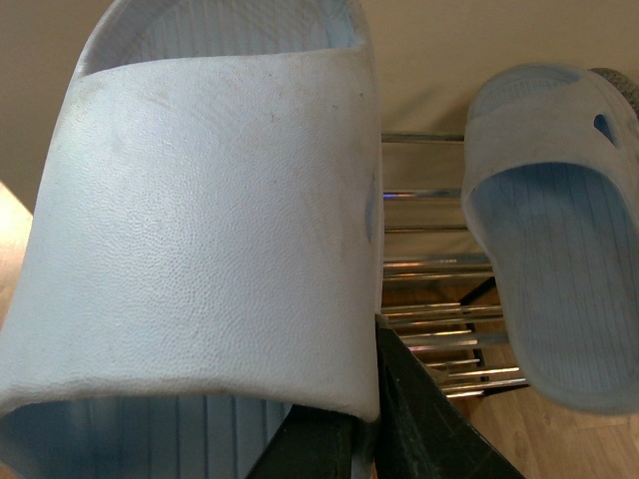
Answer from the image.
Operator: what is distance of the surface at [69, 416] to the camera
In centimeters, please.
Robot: 9.4
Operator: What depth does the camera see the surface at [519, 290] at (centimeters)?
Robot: 24.3
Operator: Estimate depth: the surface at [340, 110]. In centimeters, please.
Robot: 8.6
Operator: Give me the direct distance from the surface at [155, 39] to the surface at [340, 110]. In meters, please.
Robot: 0.059
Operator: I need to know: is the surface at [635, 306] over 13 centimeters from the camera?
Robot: yes
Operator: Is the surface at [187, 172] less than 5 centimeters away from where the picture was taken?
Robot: no
